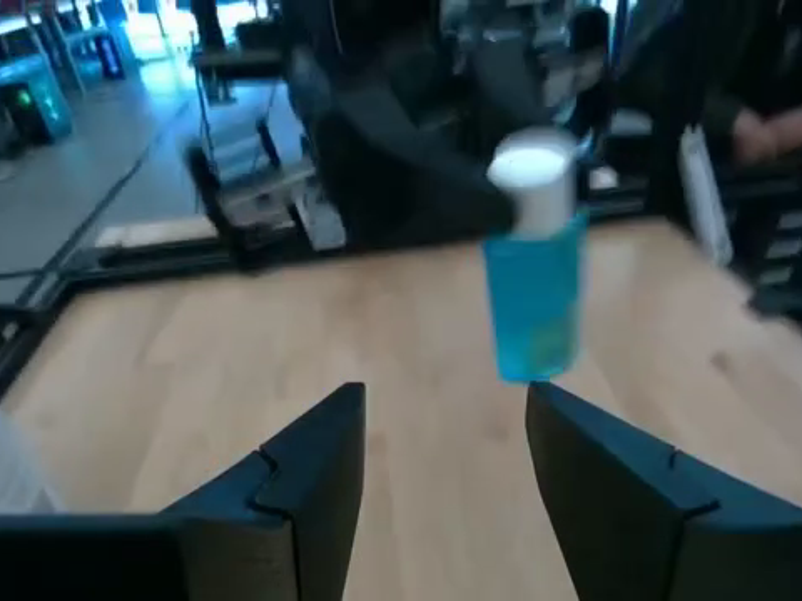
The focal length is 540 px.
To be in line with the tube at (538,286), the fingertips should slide 1.4 in to the right.
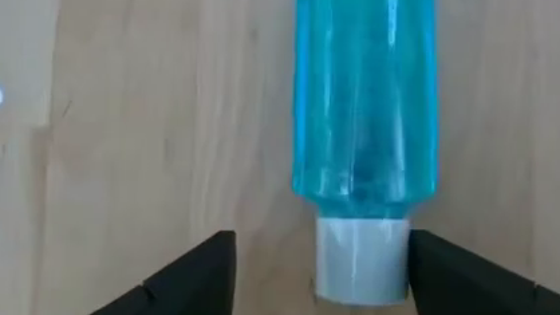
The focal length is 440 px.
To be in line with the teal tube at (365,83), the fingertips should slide 0.4 in to the right.
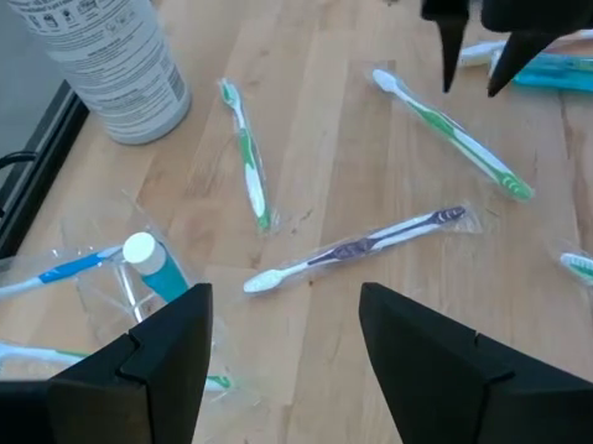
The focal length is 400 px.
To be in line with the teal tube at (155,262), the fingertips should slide 2.8 in to the left.
